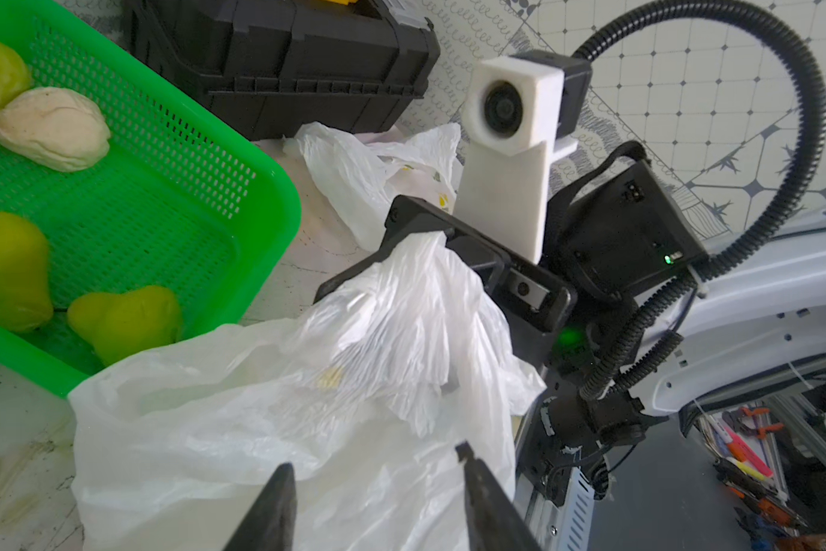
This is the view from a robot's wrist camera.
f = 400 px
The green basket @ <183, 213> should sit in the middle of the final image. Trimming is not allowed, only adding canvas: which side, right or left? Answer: Left.
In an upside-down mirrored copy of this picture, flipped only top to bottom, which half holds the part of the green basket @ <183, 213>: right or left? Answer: Left.
